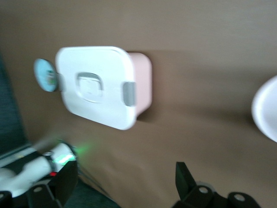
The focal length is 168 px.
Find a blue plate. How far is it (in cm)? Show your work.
Pixel: (44, 74)
Endpoints: (42, 58), (49, 91)
Apparent size = √((49 − 42)² + (91 − 58)²) = 34 px
Actual size ≈ 18.5 cm
Depth = focal length × actual size ÷ apparent size = 168 × 18.5 ÷ 34 = 91.4 cm
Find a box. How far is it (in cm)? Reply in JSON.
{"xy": [97, 86], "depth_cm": 50.6}
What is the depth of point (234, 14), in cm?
38.6
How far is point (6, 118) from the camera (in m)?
1.393
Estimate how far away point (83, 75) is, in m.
0.530
